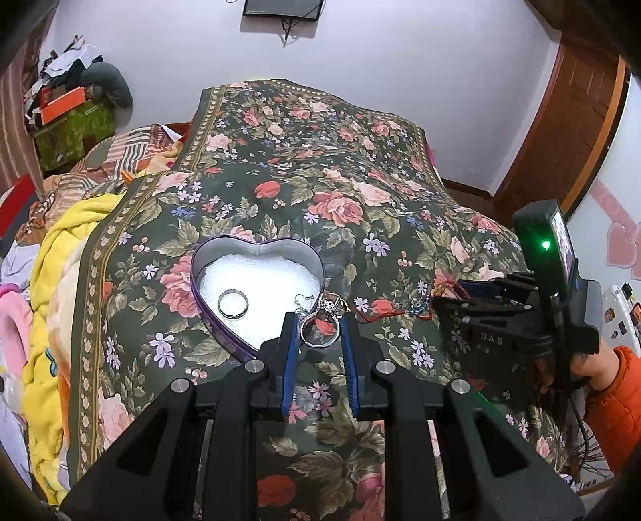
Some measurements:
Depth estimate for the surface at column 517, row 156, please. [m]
1.500
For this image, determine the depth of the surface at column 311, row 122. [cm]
61.1
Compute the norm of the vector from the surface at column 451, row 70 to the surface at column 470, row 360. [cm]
177.5
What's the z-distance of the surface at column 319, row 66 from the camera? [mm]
1097
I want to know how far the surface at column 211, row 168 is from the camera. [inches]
11.0
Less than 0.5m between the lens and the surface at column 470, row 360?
Yep.
